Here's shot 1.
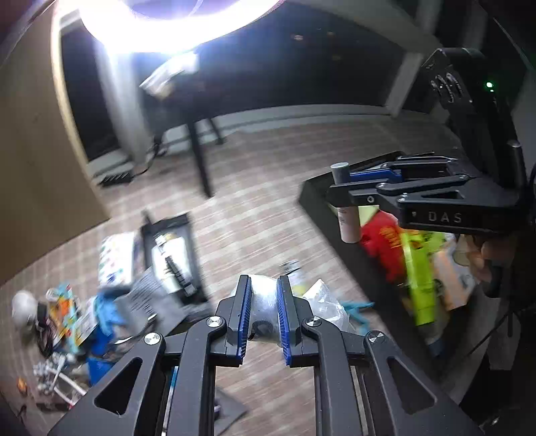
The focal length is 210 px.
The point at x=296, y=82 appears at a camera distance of 42 cm.
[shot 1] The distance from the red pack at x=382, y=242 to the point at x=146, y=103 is 46 cm.
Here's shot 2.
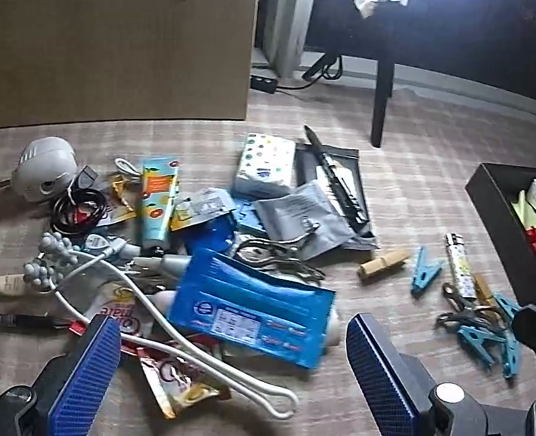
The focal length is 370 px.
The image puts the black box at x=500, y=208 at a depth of 39 cm.
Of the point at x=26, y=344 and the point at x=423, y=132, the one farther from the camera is the point at x=423, y=132.
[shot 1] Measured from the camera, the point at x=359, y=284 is 26 cm away.
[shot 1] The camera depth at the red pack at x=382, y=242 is 25 cm.
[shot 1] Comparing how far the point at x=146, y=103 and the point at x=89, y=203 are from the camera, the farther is the point at x=146, y=103.
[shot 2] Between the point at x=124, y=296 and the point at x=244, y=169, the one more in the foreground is the point at x=124, y=296.
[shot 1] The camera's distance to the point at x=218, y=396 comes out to 17 cm.
